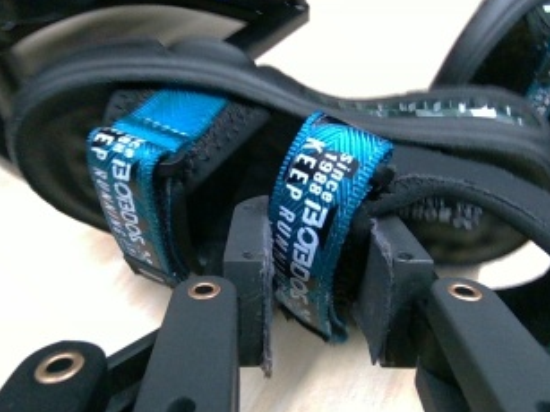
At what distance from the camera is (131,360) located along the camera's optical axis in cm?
6.2

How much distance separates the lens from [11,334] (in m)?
0.161

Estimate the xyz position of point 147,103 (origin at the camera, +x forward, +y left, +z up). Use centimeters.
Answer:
(10.0, 3.3, 2.7)

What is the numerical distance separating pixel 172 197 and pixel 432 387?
6.8cm

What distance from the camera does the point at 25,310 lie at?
168mm

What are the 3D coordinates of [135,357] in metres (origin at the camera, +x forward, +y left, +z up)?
(0.063, 0.023, -0.024)

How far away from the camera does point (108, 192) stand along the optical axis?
0.097 meters

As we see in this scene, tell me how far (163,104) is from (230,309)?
0.059 m

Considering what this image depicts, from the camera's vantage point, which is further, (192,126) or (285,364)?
(285,364)

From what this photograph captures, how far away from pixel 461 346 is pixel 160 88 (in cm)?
9.1

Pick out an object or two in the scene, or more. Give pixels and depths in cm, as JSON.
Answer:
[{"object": "blue strap", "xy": [326, 230], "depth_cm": 8.5}]

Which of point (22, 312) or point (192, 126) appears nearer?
point (192, 126)

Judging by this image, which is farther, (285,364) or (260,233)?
(285,364)

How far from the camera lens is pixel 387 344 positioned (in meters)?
0.079

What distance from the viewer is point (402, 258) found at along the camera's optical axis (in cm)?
7.6

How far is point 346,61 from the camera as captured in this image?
0.298 meters

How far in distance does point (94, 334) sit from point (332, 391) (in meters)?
0.099

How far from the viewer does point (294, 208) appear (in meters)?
0.087
